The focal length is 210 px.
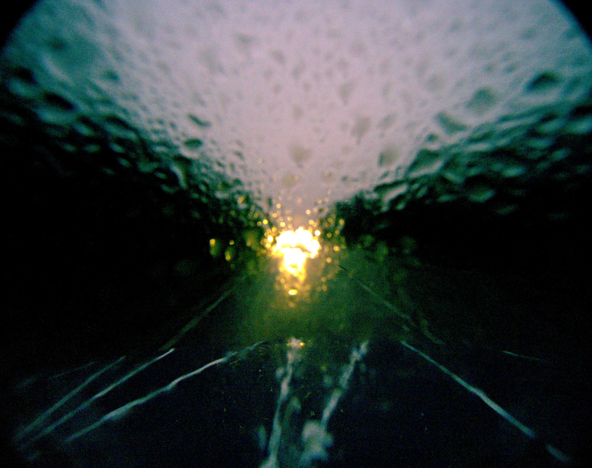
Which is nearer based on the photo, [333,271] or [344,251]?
[333,271]

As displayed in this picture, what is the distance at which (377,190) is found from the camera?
1441 inches

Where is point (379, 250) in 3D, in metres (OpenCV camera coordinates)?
(7.20, 1.26, 18.22)

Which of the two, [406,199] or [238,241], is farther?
[238,241]

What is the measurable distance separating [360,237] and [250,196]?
4089 centimetres

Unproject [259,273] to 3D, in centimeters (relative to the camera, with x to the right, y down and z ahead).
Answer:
(-162, 160, 896)

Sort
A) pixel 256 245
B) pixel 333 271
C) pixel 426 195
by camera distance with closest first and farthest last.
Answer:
pixel 333 271
pixel 426 195
pixel 256 245

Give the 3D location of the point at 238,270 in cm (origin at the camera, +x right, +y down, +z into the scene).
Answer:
(-282, 161, 994)

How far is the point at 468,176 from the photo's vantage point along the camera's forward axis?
14.0m

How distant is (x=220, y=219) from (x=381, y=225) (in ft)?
64.4

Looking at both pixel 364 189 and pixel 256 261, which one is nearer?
pixel 256 261

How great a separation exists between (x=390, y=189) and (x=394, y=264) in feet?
69.5

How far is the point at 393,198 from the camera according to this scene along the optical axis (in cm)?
2603

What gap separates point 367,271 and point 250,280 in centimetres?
489

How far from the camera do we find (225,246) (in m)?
22.3

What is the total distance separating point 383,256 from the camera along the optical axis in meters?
13.5

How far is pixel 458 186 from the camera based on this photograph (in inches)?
589

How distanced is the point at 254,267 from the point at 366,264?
5805 millimetres

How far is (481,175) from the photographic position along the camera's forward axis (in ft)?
43.1

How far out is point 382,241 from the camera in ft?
75.1

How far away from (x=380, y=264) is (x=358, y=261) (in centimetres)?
161

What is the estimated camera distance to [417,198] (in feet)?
69.9

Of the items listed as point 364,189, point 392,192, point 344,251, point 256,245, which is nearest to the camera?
point 344,251
